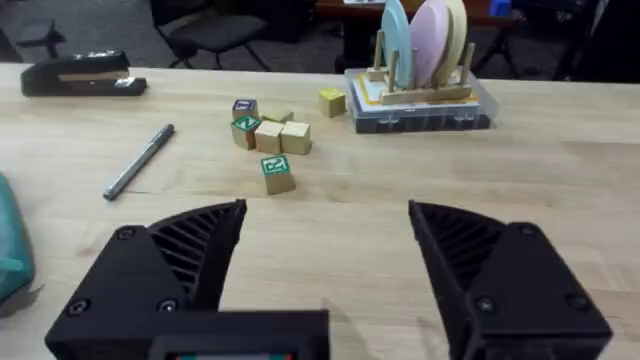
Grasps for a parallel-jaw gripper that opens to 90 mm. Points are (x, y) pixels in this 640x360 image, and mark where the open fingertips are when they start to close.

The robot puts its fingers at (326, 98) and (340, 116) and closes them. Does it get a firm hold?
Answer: Yes

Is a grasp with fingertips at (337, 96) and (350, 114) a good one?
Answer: No

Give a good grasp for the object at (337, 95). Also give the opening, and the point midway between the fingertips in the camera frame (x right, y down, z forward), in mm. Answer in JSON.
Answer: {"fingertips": [[312, 98], [341, 120]], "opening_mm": 76, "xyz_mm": [3, -97, 538]}

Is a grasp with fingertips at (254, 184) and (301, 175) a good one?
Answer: Yes

